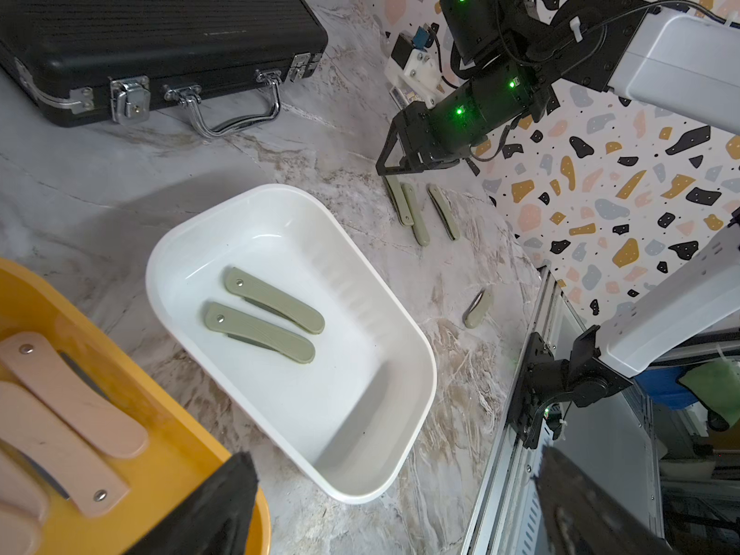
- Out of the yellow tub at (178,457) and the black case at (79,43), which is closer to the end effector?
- The yellow tub
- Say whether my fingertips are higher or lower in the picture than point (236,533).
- Higher
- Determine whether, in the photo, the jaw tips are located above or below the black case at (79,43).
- Below
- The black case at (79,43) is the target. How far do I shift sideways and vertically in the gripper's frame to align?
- Left 21.3 cm, up 13.2 cm
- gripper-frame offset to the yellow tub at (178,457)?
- Left 15.4 cm, down 11.1 cm, forward 8.3 cm
